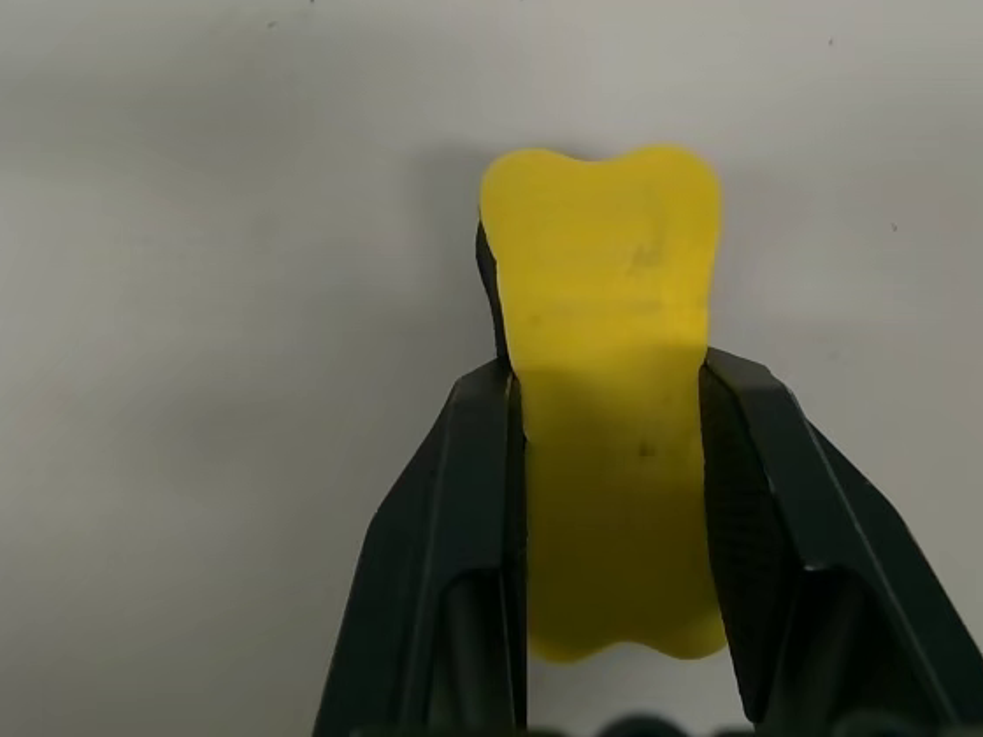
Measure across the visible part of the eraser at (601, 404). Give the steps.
Actual span ≈ 6.2 cm
Edge pixels: (598, 163), (605, 647)
Apparent span = √((605 − 598)² + (647 − 163)²) = 484 px
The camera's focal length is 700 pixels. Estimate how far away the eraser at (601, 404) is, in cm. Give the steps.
Depth = focal length × actual span / apparent span = 700 × 6.2 / 484 = 9.0 cm
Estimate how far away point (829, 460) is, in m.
0.07
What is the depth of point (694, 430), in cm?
8.8
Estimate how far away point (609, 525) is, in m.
0.09
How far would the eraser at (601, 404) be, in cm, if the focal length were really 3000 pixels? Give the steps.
Depth = focal length × actual span / apparent span = 3000 × 6.2 / 484 = 38.4 cm
